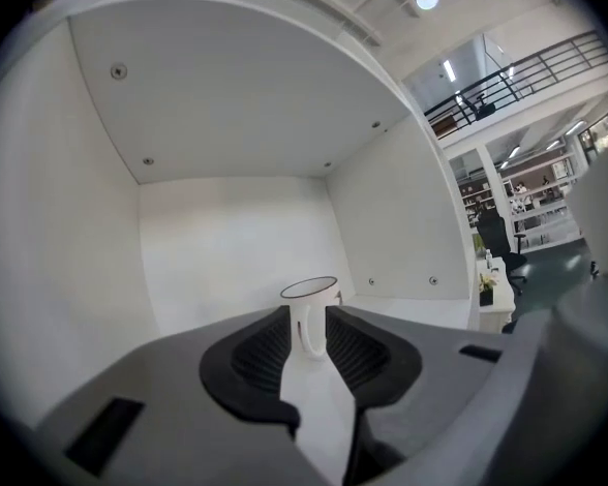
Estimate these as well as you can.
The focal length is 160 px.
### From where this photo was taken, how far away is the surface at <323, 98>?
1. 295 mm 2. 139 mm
2

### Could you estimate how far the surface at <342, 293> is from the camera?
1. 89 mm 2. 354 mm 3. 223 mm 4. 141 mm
2

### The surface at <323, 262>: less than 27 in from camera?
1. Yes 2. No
1

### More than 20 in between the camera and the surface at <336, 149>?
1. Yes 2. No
2

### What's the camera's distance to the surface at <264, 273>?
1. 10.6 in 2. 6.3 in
1

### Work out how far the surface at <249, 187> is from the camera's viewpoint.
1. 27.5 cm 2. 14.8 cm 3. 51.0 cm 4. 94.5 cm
1

